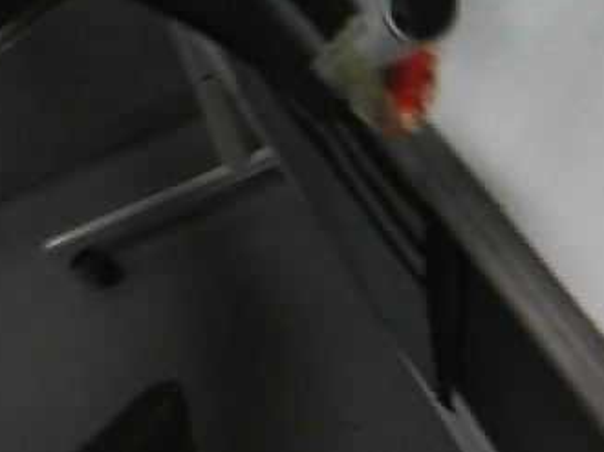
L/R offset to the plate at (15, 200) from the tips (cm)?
There isn't a plate in this view.
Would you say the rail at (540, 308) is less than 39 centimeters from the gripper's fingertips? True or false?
True.
